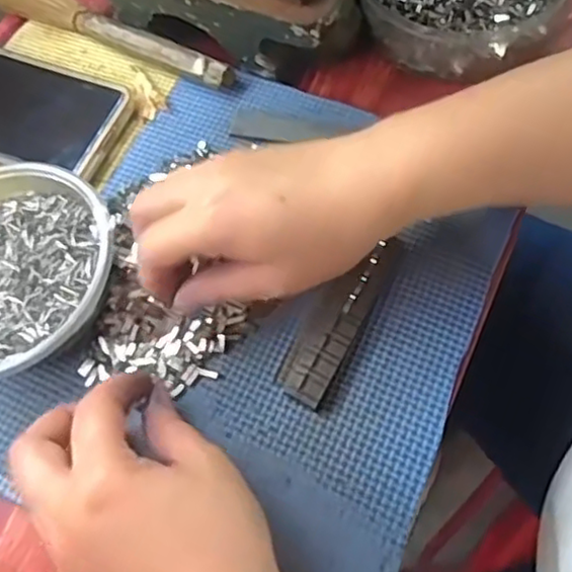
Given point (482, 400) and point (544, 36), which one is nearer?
point (544, 36)

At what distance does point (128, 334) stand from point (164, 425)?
2.53 inches

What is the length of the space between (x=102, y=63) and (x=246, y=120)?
116 millimetres

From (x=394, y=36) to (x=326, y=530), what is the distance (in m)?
0.287

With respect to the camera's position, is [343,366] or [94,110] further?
[94,110]

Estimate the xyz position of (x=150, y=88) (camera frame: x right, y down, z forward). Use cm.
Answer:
(-8.7, -12.9, 42.5)

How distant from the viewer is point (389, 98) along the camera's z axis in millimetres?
410

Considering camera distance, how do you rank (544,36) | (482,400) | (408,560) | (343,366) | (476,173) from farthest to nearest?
(408,560) → (482,400) → (544,36) → (343,366) → (476,173)

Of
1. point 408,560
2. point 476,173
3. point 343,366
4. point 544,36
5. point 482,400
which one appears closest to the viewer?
point 476,173

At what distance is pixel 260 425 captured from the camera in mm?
344

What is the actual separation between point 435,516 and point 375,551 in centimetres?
79.4

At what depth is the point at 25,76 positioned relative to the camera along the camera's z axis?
44.0cm

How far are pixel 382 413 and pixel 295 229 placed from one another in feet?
0.370

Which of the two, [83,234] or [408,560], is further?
[408,560]

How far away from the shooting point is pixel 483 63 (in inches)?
15.55

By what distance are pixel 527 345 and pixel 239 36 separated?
29.6 cm

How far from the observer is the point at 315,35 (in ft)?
1.179

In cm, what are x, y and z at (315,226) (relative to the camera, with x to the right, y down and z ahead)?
(1.3, -2.7, 28.6)

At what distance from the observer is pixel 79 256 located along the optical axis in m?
0.360

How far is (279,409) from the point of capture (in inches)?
13.59

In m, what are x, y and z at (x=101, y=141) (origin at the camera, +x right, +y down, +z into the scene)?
(-0.113, -0.091, 0.414)

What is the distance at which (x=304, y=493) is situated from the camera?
330 mm

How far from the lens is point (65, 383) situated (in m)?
0.369
